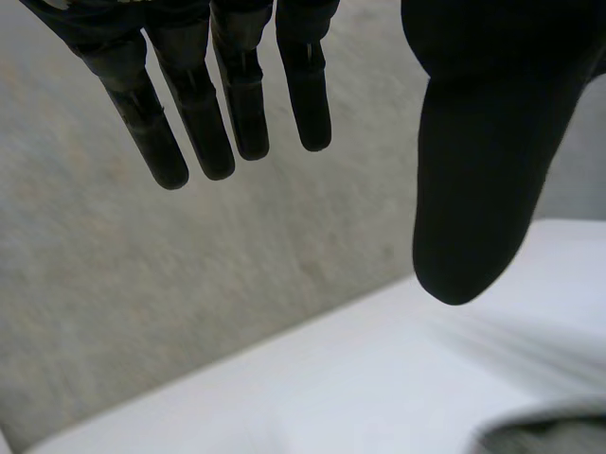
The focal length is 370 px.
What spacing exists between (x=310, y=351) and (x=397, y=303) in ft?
0.68

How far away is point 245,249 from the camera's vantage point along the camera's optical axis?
72.6 centimetres

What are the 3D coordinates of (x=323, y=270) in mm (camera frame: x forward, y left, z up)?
(781, -41, -86)

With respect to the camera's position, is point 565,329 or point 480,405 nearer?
point 480,405

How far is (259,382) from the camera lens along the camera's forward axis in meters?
0.61

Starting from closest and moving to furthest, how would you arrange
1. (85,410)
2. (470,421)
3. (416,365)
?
1. (470,421)
2. (416,365)
3. (85,410)

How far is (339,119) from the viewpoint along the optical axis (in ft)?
2.52

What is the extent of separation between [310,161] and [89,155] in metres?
0.40

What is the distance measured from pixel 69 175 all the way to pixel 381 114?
23.92 inches

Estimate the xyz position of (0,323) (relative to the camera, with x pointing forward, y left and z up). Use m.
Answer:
(0.609, 0.502, -0.154)

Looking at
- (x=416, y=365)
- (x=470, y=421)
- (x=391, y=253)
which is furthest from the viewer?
(x=391, y=253)

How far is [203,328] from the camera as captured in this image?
712 millimetres

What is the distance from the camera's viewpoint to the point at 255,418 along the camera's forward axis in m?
0.52

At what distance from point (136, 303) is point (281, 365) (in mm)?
285

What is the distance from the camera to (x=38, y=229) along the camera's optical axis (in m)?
0.61

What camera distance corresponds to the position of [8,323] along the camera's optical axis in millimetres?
612

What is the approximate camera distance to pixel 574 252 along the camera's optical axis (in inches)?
29.98

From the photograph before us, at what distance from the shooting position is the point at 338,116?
767 mm

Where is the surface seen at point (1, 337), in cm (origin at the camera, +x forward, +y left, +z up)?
(61.1, 50.2, -17.8)

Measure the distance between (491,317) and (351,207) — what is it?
0.34 m

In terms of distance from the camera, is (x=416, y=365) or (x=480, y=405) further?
(x=416, y=365)

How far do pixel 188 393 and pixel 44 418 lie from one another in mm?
256

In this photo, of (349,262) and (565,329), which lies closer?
(565,329)
